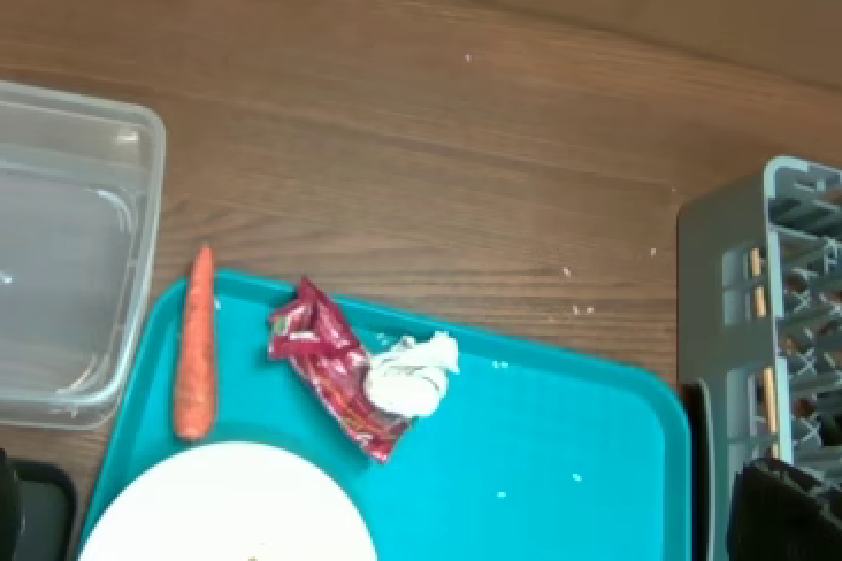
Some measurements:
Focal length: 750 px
If this image were displayed normally, would the carrot show up on the left or right half?
Left
If this image is rotated 90 degrees clockwise, would the red wrapper end up above or below the gripper?
Above
To get the carrot out of the picture by the longest sideways route, do I slide it right or left?
Right
